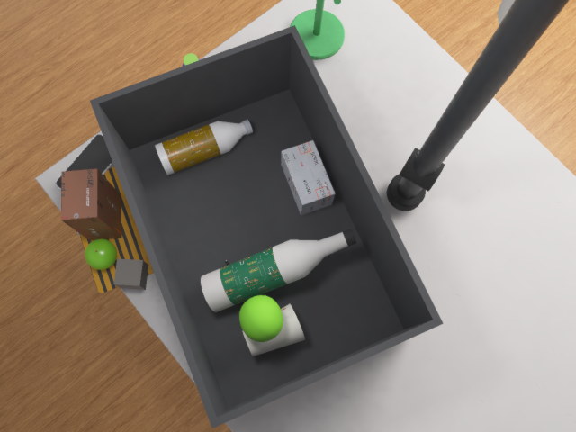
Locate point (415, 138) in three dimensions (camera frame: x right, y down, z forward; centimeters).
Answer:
(28.0, -17.1, 123.5)

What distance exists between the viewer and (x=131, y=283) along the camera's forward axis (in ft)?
3.56

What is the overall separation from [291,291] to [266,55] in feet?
1.53

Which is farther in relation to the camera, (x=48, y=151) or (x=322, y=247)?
(x=48, y=151)

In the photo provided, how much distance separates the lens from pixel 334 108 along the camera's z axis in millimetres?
1009

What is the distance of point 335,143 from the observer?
3.487 feet

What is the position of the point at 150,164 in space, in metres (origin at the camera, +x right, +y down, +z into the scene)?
(-0.294, -0.111, 1.204)

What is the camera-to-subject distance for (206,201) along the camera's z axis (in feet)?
3.89

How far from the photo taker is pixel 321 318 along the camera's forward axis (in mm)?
1123

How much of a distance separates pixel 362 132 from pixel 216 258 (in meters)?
0.42

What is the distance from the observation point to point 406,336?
2.963ft

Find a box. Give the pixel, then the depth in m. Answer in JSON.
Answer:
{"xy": [91, 204], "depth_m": 1.010}

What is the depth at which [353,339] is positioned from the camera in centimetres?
111.3

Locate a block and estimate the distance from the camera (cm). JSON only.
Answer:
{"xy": [131, 274], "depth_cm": 109.1}

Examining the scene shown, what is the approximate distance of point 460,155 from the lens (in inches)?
48.27

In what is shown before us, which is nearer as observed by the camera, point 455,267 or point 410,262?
point 410,262

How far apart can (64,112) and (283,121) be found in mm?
1085

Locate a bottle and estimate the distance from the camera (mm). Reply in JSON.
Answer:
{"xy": [201, 145], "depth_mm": 1149}

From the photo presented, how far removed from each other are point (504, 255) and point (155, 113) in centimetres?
76.9

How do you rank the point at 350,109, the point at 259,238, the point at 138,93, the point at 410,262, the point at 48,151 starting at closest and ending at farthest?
the point at 410,262, the point at 138,93, the point at 259,238, the point at 350,109, the point at 48,151
